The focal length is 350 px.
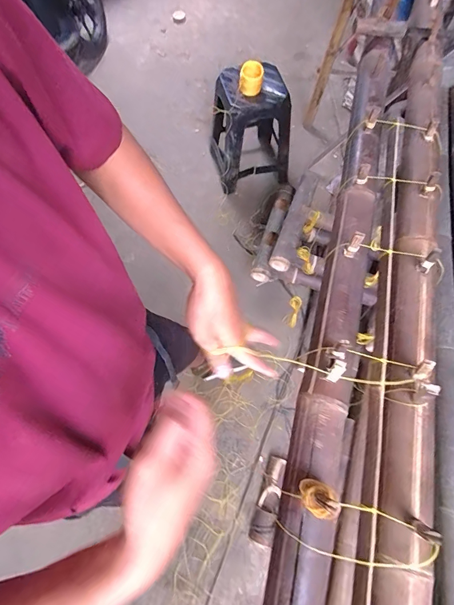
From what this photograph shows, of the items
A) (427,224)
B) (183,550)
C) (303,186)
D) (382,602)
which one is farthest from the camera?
(303,186)

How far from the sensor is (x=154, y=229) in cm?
39.7

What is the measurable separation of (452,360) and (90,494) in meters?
1.037

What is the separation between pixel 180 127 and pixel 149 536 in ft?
7.549

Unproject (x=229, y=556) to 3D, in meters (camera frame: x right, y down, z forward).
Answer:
(0.007, 0.871, 1.191)

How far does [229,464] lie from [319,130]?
1.852 meters

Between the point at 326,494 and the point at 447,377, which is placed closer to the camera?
the point at 326,494

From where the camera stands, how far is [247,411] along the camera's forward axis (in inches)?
56.48

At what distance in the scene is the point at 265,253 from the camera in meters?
1.528

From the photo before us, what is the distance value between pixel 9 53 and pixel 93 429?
339 millimetres

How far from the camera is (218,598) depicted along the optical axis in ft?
3.806

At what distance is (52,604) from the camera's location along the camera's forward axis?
265 mm

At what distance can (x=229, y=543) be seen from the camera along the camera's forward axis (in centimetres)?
121.1

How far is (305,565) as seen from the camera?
1.356 feet

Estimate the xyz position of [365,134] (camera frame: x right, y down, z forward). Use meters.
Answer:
(0.286, -0.348, 0.719)

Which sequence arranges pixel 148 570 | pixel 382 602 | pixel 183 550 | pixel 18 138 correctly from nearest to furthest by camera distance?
pixel 18 138 < pixel 148 570 < pixel 382 602 < pixel 183 550

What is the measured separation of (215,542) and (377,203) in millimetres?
1220

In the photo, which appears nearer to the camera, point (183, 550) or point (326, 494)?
point (326, 494)

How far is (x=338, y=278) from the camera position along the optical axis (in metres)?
0.568

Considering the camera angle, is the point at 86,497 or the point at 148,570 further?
the point at 86,497

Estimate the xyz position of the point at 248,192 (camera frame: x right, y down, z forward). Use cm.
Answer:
(11.1, -56.7, 178.6)

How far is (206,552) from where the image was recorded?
1204 millimetres

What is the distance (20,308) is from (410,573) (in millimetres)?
504
